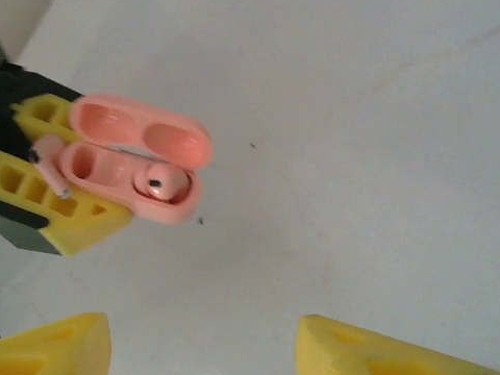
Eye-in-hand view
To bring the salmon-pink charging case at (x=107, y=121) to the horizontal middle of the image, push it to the right.
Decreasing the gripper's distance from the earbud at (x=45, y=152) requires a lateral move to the left.
